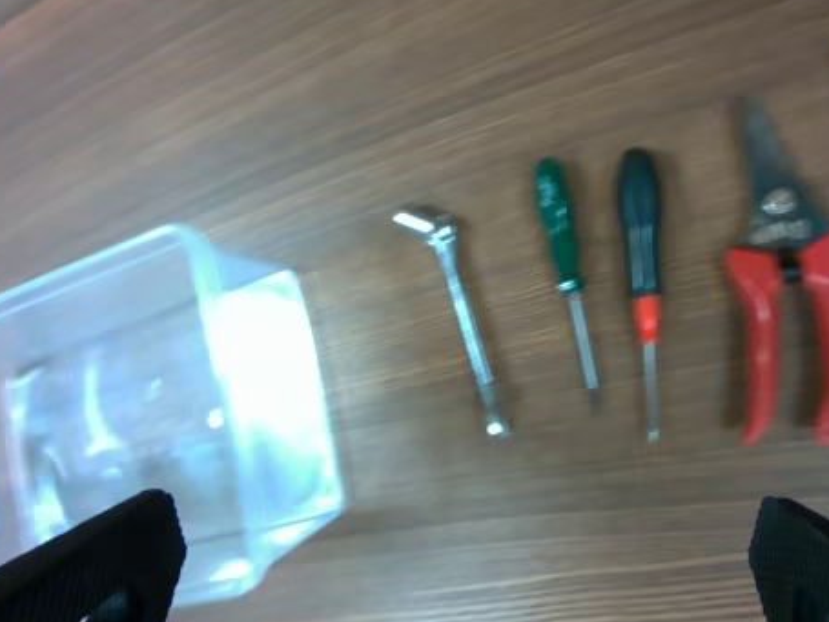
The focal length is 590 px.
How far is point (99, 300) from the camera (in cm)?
38.2
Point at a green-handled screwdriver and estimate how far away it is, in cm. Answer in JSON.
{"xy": [554, 205], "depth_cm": 31.2}
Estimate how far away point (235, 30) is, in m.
0.411
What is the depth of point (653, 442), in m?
0.307
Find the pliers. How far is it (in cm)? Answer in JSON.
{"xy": [793, 250], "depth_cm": 27.9}
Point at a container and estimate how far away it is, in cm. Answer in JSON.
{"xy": [121, 380], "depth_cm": 42.9}
